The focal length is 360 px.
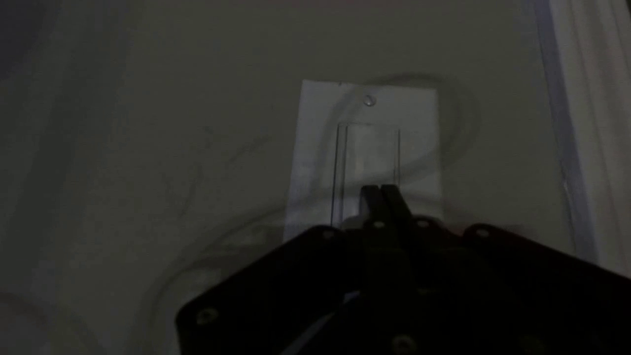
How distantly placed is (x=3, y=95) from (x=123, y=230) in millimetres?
116

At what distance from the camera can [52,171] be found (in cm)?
19.7

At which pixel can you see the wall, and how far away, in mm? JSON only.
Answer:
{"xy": [197, 114], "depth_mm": 207}

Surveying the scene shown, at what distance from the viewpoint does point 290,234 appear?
18.5cm

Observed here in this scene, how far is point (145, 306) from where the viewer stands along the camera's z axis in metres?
0.174

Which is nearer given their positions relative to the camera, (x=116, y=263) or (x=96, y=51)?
(x=116, y=263)

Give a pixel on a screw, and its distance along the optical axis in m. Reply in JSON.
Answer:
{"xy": [369, 101], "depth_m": 0.208}

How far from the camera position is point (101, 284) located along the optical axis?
178 mm

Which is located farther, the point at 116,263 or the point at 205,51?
the point at 205,51

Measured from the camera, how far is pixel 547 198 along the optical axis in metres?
0.191

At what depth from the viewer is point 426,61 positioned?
0.711 ft

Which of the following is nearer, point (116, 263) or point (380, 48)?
point (116, 263)

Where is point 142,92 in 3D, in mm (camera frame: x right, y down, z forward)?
(-103, -51, 212)

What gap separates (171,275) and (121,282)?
0.025 metres

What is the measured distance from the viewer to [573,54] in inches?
8.34

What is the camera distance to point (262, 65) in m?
0.217

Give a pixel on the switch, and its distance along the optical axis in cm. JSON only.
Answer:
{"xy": [366, 153], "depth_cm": 19.8}

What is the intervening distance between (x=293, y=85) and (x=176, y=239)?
107mm

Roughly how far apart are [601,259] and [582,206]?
0.090 feet

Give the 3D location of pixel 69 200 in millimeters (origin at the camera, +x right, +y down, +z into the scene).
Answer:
(-131, 12, 191)
